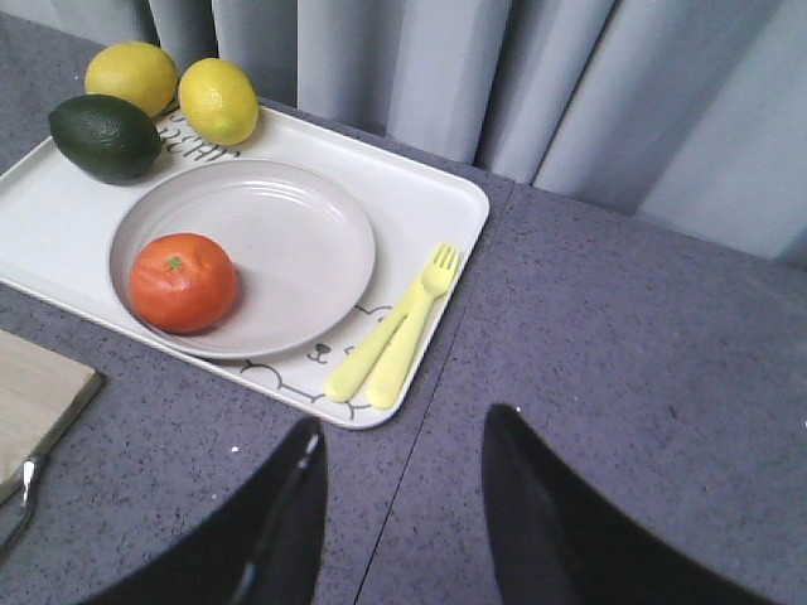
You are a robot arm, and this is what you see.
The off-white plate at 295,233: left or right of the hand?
Left
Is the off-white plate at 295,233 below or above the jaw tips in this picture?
Above
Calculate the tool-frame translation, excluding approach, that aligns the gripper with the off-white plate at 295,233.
Left by 9.3 centimetres; down by 6.9 centimetres
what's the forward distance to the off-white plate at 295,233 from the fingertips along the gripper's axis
About 40.4 centimetres
